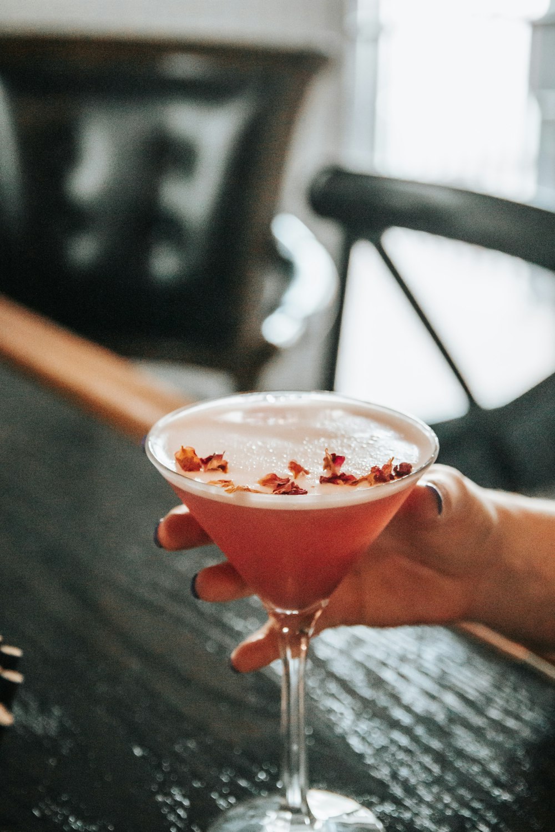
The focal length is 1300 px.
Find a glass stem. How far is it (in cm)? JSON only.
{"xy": [293, 705], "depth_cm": 48.4}
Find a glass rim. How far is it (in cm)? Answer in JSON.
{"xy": [291, 500], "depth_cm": 43.2}
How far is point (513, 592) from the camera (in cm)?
58.3
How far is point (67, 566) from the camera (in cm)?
63.8
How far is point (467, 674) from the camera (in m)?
0.559
